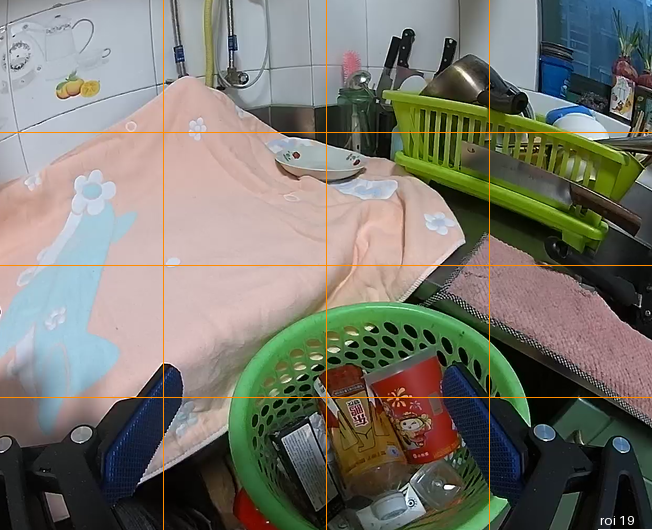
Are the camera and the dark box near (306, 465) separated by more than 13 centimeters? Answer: Yes.
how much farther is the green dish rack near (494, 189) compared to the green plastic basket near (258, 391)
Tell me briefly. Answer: It's 15.4 centimeters farther away.
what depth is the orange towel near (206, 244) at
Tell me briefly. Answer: About 39.8 centimeters.
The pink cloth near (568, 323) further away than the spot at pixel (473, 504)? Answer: Yes.
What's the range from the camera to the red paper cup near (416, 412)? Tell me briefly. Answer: 28.1 centimeters.
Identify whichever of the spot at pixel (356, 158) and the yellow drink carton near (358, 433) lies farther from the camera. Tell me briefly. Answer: That would be the spot at pixel (356, 158).
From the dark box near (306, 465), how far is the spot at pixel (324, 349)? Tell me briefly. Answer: ~13.3 centimeters
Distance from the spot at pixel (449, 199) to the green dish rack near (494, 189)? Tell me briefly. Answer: ~9.7 centimeters
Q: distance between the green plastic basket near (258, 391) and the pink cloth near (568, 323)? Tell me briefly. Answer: Estimated: 33.2 centimeters.
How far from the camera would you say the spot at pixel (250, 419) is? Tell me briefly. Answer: The camera is 25.3 centimeters from the spot at pixel (250, 419).
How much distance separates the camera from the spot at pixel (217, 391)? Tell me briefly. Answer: Approximately 29.3 centimeters.
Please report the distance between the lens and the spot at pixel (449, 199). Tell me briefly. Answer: Roughly 52.3 centimeters from the viewpoint.
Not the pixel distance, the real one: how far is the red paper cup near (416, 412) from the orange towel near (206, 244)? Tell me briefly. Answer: roughly 31.8 centimeters
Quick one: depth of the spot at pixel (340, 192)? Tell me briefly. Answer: Around 50.4 centimeters.
